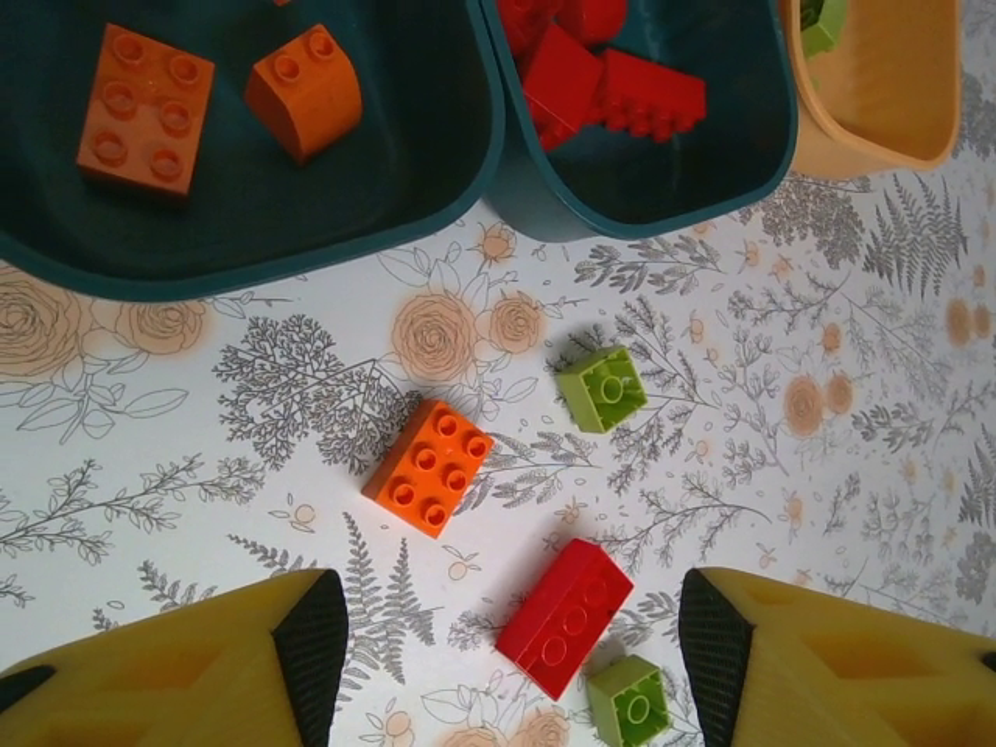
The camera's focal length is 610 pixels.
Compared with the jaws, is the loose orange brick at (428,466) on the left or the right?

left

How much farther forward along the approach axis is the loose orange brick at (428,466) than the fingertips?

about 132 mm

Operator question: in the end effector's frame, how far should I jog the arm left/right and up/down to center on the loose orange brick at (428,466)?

32 mm to the left, 67 mm down

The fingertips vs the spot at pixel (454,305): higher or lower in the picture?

lower

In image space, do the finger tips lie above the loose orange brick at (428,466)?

no

